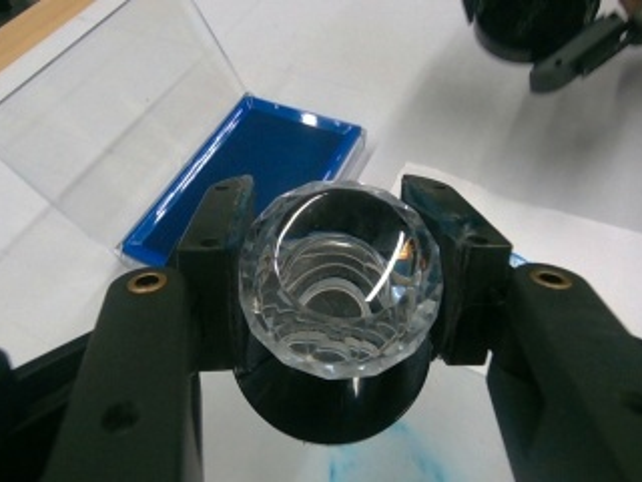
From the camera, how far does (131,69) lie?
227mm

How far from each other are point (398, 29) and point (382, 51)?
3.2cm

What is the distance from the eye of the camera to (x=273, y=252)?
9.5 cm

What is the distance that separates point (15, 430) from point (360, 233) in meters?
0.073

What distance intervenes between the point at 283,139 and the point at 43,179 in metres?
0.131

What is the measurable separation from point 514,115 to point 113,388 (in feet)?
0.970

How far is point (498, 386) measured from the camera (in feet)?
0.269

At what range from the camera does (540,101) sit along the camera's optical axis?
0.293m

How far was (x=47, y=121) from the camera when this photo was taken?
0.196m

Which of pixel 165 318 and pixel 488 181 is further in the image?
pixel 488 181

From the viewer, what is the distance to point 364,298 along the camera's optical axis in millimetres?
92

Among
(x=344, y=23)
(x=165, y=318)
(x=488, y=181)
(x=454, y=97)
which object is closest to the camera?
(x=165, y=318)

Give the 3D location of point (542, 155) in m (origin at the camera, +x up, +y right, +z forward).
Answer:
(0.051, 0.133, 0.266)

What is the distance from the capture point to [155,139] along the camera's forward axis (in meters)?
0.247

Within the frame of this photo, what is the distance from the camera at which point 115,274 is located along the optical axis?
235 mm

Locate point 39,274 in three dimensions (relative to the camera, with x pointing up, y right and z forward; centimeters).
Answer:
(-1.9, -15.8, 23.6)

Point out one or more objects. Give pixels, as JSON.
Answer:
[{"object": "clear faceted crystal stamp", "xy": [340, 292]}]

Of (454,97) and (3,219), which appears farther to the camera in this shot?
(454,97)
